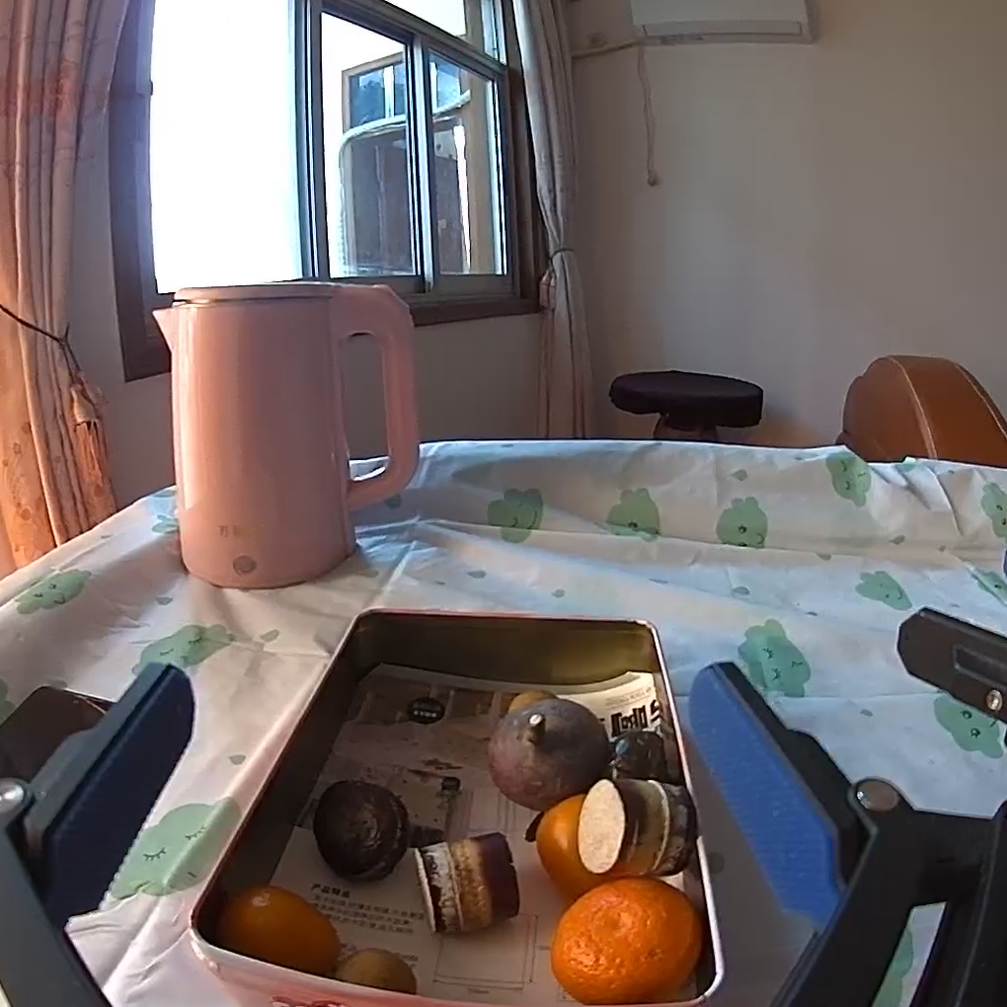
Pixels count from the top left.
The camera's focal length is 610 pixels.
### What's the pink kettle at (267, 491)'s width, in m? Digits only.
0.180

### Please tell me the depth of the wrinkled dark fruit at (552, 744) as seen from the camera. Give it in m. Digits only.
0.208

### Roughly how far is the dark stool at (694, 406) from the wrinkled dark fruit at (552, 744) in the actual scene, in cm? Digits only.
198.5

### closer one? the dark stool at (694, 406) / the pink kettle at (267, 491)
pink kettle

